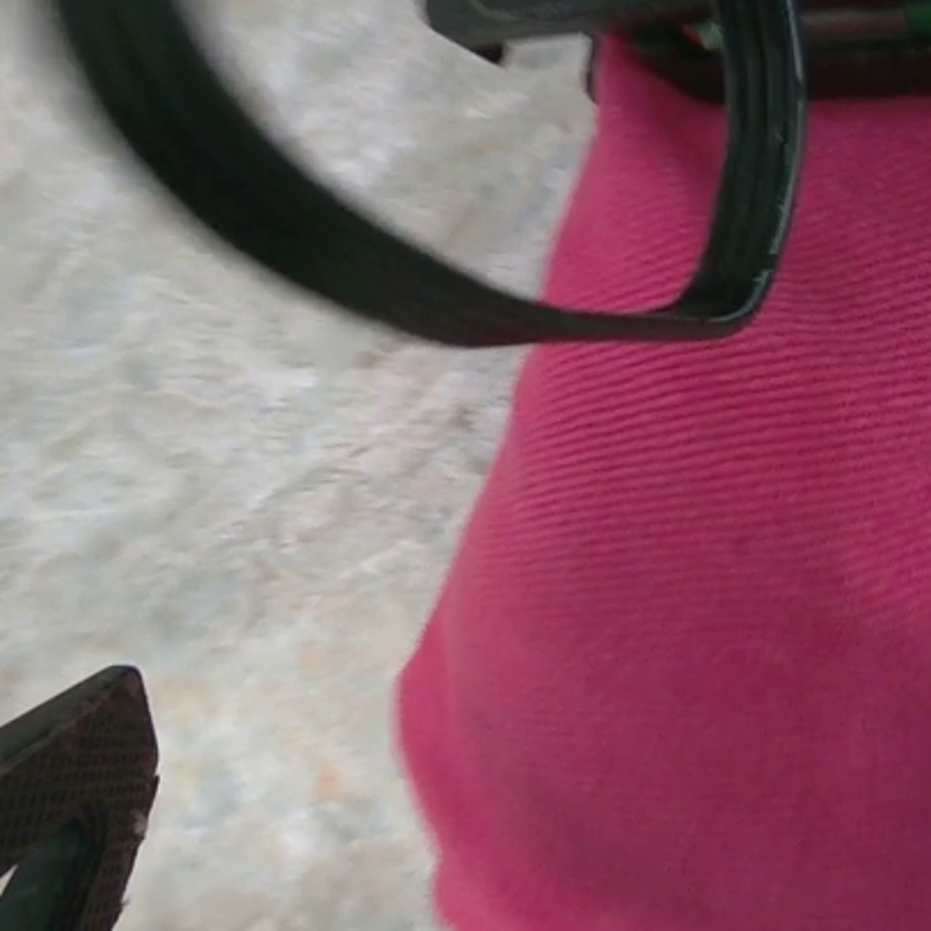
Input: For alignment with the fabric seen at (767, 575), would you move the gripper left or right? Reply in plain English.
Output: Right.
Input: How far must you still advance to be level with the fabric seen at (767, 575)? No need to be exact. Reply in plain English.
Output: Approx. 1 cm.
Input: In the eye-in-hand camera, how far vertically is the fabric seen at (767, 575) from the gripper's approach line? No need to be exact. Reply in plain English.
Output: That's 1 cm up, gripper frame.
